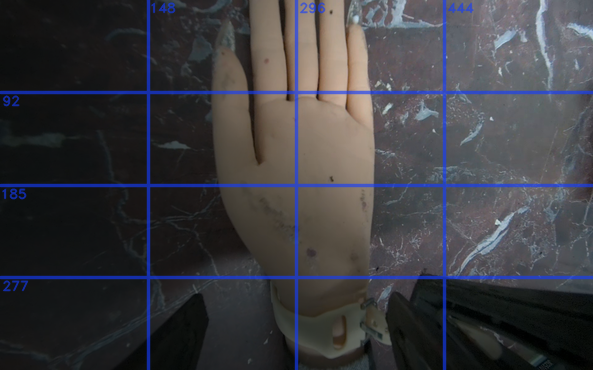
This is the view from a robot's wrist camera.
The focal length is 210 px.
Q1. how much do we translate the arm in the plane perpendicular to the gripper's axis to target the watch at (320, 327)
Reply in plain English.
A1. Depth aside, aligning with the watch at (320, 327) needs a move of 1.2 centimeters right and 1.5 centimeters down.

